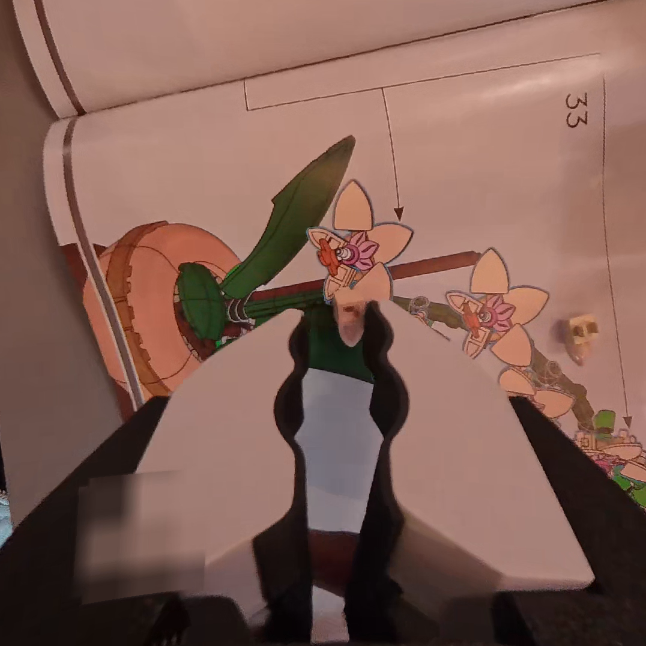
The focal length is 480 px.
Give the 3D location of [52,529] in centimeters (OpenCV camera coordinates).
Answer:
(-3.8, 3.0, 6.9)

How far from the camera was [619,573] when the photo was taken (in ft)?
0.197

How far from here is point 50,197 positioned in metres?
0.149

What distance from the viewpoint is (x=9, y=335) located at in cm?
15.4

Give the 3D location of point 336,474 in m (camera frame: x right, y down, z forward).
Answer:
(0.005, 0.049, 0.151)

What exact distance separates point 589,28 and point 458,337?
0.098 meters

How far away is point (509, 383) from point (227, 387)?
94 millimetres

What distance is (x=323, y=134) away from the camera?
5.79 inches

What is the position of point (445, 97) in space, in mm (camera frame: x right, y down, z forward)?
(37, -66, 147)

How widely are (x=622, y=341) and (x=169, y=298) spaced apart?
5.56 inches

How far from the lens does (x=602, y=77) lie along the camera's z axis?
144 mm

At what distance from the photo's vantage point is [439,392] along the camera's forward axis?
93mm

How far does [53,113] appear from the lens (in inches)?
6.04

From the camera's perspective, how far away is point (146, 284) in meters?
0.151

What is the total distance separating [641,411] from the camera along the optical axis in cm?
14.7
